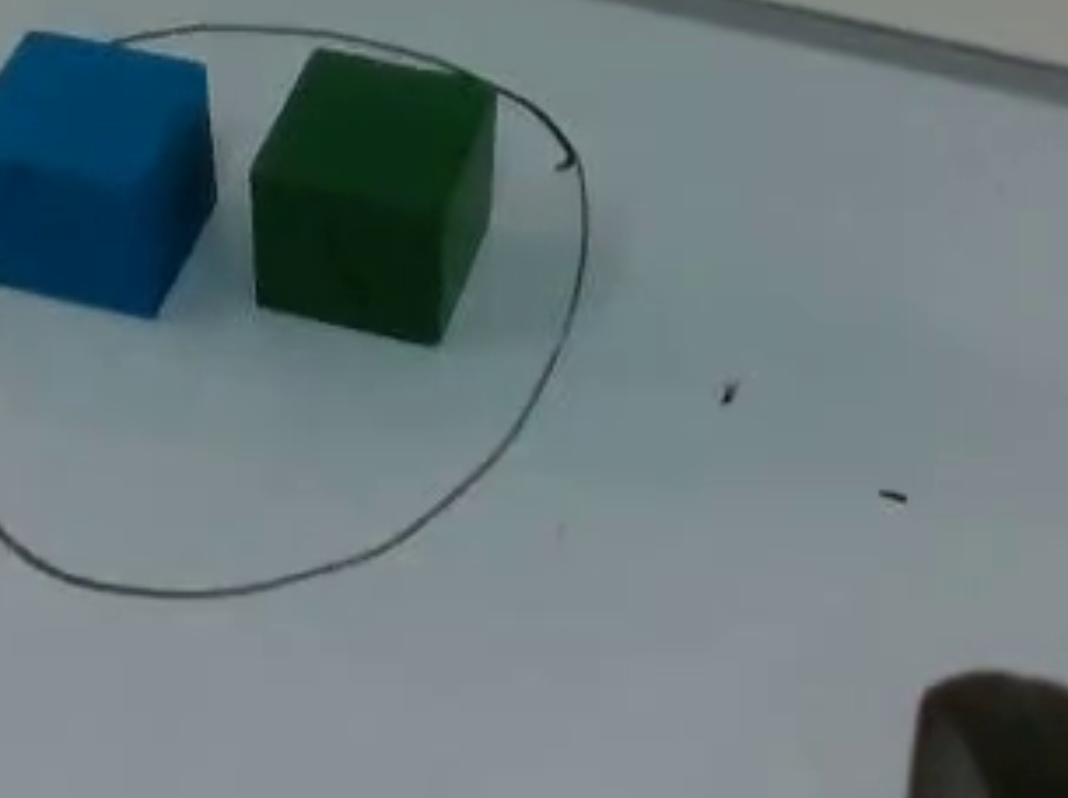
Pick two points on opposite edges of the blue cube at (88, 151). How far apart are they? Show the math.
True span ≈ 6.5 cm
Edges: (58, 295), (111, 45)
Span in the image = √((111 - 58)² + (295 - 45)²) = 256 px
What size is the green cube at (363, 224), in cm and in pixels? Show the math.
True span ≈ 6.6 cm
Edges: (340, 325), (400, 66)
Span in the image = √((400 - 340)² + (325 - 66)²) = 266 px
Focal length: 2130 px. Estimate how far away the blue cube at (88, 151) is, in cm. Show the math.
Depth = focal length · true span / span in the image = 2130 · 6.5 / 256 = 54.1 cm
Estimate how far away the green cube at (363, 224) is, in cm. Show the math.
Depth = focal length · true span / span in the image = 2130 · 6.6 / 266 = 52.8 cm
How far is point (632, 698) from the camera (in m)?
0.458
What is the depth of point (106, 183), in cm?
50.8
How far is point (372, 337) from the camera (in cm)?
53.6
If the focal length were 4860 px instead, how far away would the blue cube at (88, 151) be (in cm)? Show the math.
Depth = focal length · true span / span in the image = 4860 · 6.5 / 256 = 123.4 cm
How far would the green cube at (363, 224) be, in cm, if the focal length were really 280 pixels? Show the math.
Depth = focal length · true span / span in the image = 280 · 6.6 / 266 = 6.9 cm
